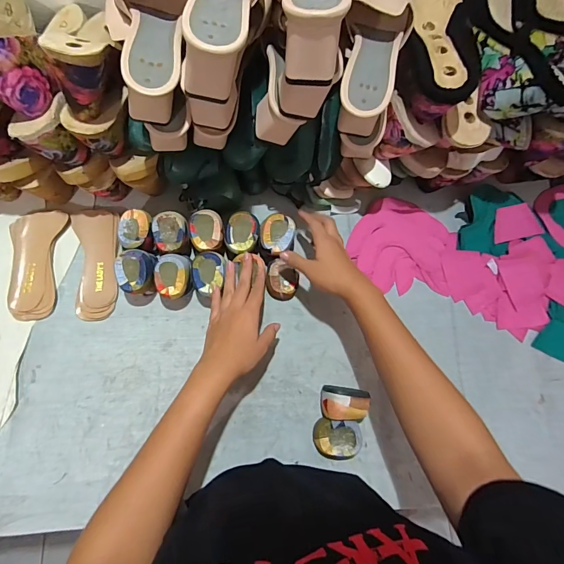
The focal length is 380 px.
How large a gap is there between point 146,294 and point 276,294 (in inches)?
7.67

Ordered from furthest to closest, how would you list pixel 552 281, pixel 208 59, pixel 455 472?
pixel 552 281 → pixel 455 472 → pixel 208 59

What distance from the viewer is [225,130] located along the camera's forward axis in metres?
0.423

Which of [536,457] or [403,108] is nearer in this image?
[403,108]

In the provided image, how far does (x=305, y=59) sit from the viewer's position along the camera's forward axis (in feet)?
1.031

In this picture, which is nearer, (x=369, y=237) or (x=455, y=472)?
(x=455, y=472)

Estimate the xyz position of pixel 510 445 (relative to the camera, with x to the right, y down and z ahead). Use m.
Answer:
(0.312, 0.224, 0.565)

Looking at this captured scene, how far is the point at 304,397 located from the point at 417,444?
0.620ft

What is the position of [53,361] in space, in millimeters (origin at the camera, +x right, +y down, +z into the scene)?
(-327, 112, 520)

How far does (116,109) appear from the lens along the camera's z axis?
0.420 m

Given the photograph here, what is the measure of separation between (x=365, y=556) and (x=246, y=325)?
0.266 metres

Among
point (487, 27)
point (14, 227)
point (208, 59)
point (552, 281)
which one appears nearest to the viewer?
point (208, 59)

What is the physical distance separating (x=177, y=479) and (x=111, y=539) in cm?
6.9

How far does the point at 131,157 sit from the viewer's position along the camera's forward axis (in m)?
0.490

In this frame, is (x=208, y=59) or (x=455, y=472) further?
(x=455, y=472)

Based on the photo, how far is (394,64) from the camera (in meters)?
0.421

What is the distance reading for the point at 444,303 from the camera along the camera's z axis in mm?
606

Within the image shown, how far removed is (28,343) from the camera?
0.518m

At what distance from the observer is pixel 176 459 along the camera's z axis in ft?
1.205

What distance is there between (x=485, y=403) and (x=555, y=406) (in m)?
0.099

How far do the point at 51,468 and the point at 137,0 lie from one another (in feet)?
1.919

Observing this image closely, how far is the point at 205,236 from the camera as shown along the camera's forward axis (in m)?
0.529

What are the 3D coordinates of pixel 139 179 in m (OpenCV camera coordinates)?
(-0.194, -0.139, 0.488)
